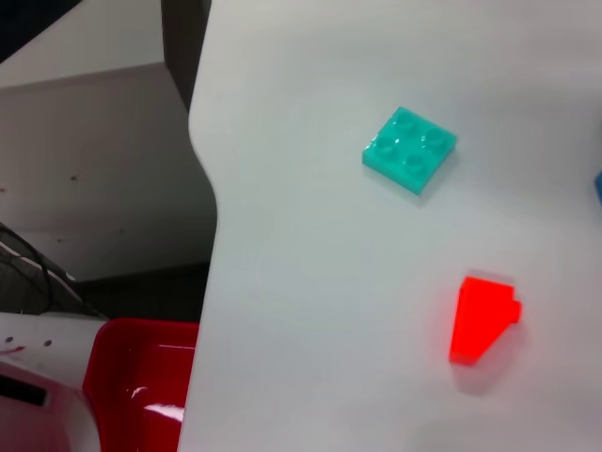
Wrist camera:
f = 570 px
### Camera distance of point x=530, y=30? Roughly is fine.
roughly 11in

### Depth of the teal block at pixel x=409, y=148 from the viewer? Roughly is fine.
roughly 10in

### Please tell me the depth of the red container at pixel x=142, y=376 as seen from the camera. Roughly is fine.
roughly 29in

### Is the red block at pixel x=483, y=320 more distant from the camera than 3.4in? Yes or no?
yes

